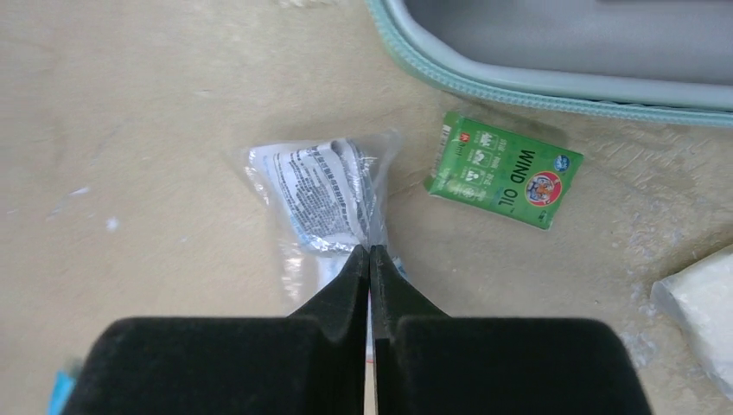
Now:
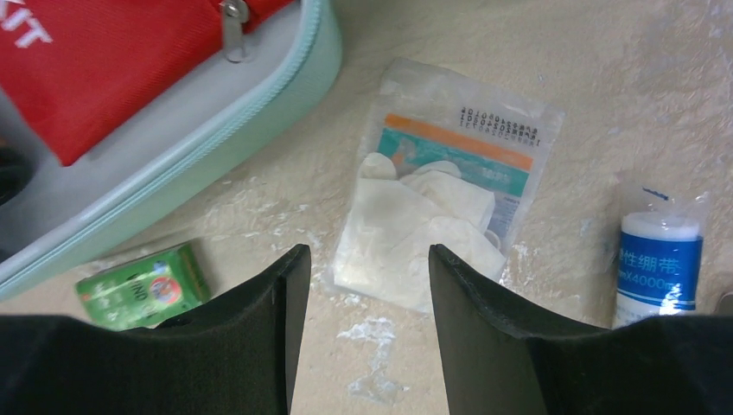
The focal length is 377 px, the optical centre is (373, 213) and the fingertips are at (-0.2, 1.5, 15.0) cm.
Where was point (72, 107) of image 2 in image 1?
out of view
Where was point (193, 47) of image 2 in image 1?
out of view
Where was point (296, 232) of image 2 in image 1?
[669, 217]
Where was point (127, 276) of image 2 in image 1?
[522, 147]
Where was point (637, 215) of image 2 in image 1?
out of view
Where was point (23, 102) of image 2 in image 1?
out of view
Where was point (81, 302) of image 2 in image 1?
[452, 137]
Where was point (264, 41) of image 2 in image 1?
out of view
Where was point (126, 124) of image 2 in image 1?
out of view
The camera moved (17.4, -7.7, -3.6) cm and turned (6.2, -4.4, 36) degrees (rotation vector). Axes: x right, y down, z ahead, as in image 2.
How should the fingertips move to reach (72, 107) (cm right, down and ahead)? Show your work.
In image 1: out of view, so can't triangulate
Estimated depth ~ 16.0 cm
Right of the camera ~ -13.0 cm
Down from the camera ~ -4.6 cm
From the fingertips = (right, down, depth) - fingertips = (-13.0, -4.6, 16.0) - (-0.2, 1.5, 15.0) = (-12.8, -6.1, 1.0) cm
Between the fingers? no
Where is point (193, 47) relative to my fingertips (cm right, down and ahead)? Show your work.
In image 1: out of view, so can't triangulate
Estimated depth ~ 15.7 cm
Right of the camera = (x - centre x) * depth / focal length = (193 - 373) * 15.7 / 377 = -7.5 cm
Down from the camera = (y - centre y) * depth / focal length = (47 - 213) * 15.7 / 377 = -6.9 cm
From the fingertips = (right, down, depth) - fingertips = (-7.5, -6.9, 15.7) - (-0.2, 1.5, 15.0) = (-7.3, -8.4, 0.7) cm
Between the fingers? no
